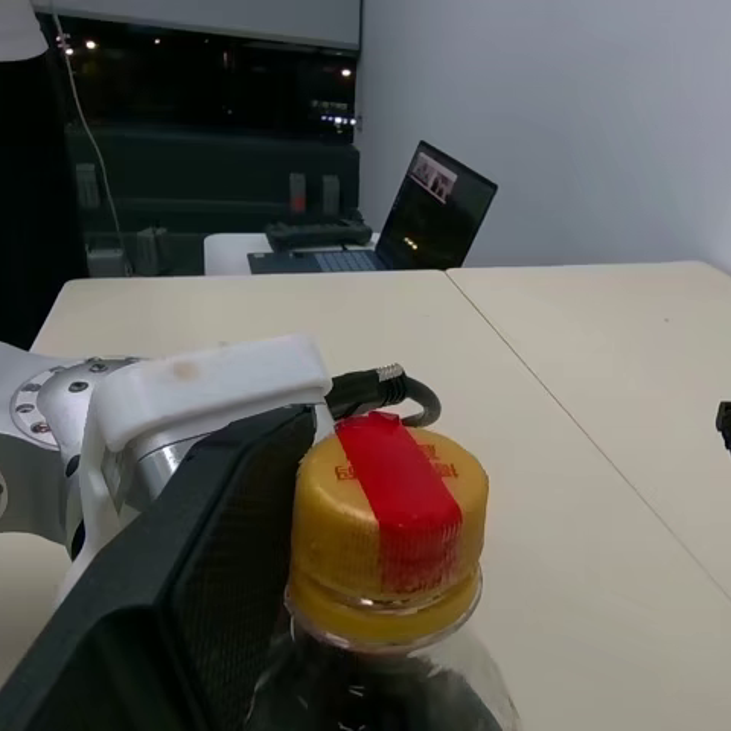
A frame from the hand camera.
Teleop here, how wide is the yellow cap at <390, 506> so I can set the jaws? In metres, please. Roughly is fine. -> 0.03 metres.
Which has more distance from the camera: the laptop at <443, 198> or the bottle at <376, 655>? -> The laptop.
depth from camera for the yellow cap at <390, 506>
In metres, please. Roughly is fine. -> 0.08 metres.
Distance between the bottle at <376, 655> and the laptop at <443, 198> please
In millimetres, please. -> 879 millimetres.
